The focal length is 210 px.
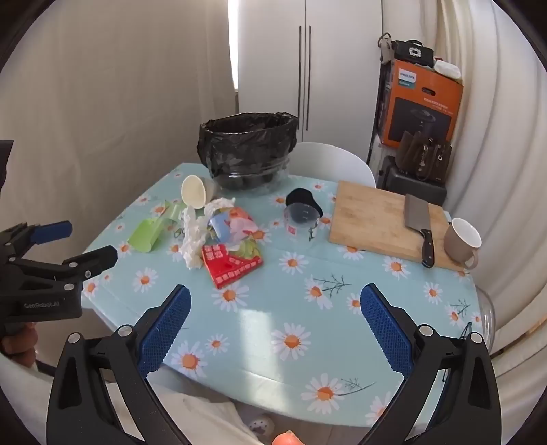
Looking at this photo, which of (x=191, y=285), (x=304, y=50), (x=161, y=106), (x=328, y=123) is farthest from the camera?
(x=328, y=123)

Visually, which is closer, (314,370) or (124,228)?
(314,370)

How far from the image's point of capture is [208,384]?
0.228 metres

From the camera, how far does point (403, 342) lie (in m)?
0.062

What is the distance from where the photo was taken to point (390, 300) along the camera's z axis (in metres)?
0.323

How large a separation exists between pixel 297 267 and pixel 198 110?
1076 millimetres

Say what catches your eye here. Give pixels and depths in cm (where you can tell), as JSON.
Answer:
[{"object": "black liner", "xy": [248, 151], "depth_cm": 43.5}, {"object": "colourful packet", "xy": [235, 222], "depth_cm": 43.4}, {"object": "wooden cutting board", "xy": [379, 219], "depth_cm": 46.3}, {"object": "clear measuring cup", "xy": [302, 222]}, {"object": "beige mug", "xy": [461, 242]}, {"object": "cream paper cup", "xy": [193, 192], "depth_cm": 47.0}]

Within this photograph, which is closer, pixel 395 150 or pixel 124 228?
pixel 124 228

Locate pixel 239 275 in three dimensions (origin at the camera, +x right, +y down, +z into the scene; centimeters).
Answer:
(-5.9, 8.4, 36.7)

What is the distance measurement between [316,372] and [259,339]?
0.100 meters

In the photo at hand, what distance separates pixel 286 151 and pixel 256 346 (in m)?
0.435

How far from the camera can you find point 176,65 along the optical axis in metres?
0.718

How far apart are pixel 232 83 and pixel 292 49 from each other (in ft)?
1.615

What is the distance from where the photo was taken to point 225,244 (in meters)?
0.414

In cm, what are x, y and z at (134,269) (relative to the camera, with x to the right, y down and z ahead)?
(-29.8, 9.0, 37.6)

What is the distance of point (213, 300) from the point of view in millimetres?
336

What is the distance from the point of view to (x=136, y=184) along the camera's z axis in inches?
30.39

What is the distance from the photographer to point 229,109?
1.321m
